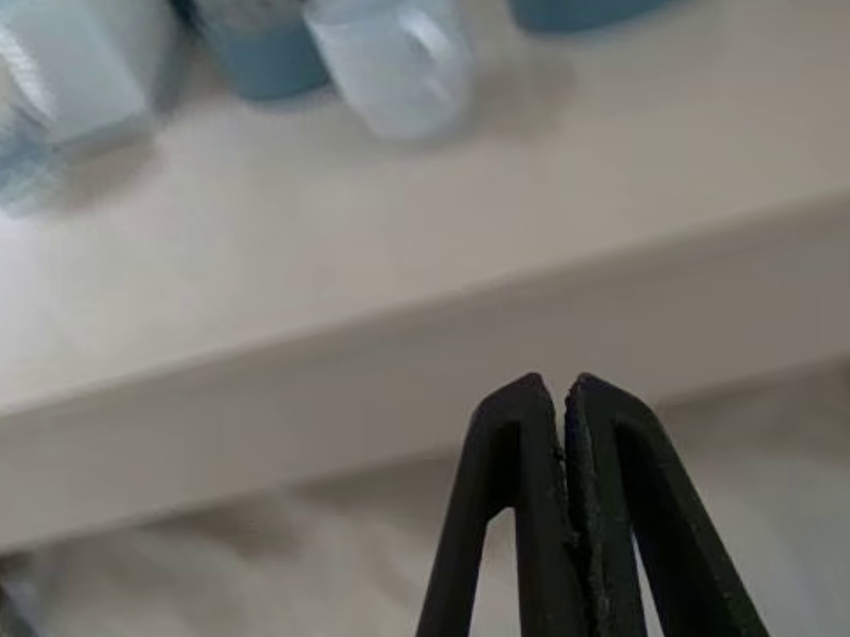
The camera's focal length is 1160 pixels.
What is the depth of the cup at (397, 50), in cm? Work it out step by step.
Actual span ~ 7.2 cm
Edge pixels: (332, 80), (462, 21)
Apparent span = sqrt((462 - 332)**2 + (80 - 21)**2) = 143 px
Depth = focal length * actual span / apparent span = 1160 * 7.2 / 143 = 58.4 cm
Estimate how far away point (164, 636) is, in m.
0.933
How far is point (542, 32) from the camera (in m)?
0.650
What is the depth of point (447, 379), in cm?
56.1
